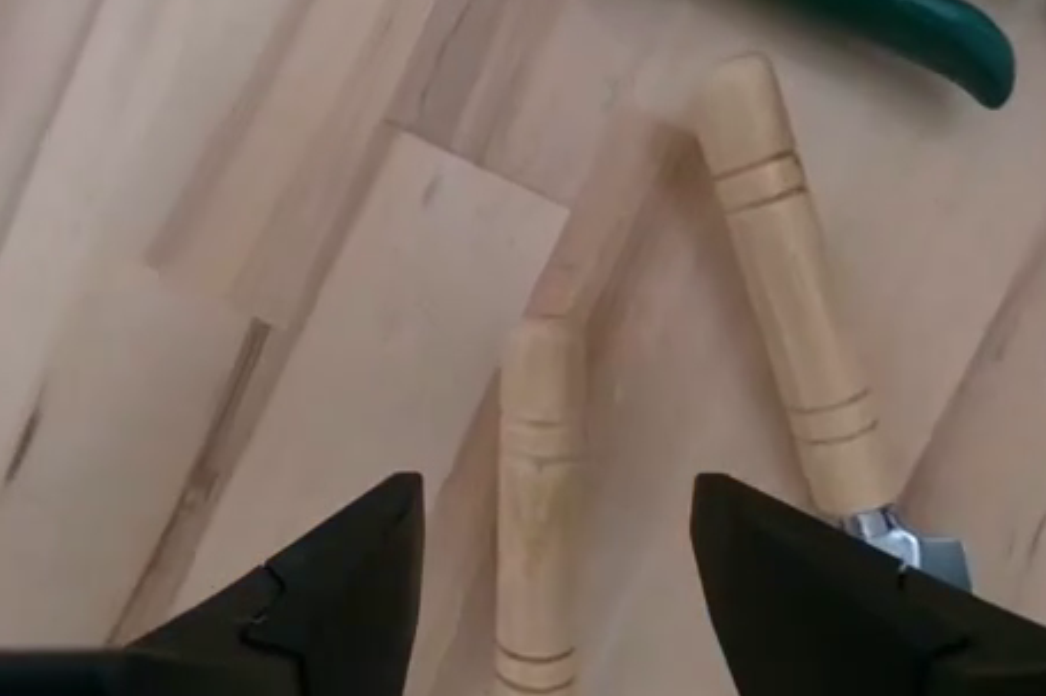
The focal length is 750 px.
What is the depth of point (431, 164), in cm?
16.2
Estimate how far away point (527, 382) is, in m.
0.143
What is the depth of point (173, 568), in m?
0.169
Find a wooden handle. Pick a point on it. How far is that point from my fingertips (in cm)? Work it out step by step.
Where the fingertips would meet: pixel (564, 513), depth ≈ 11.0 cm
Wooden handle: pixel (743, 125), depth ≈ 13.9 cm
Ahead = object depth - fingertip depth = 13.9 - 11.0 = 2.9 cm
Right of the fingertips ≈ 3.6 cm
Down from the fingertips ≈ -6.7 cm
Total distance = √(ahead² + right² + down²) = √(2.9² + 3.6² + (-6.7)²) = 8.1 cm
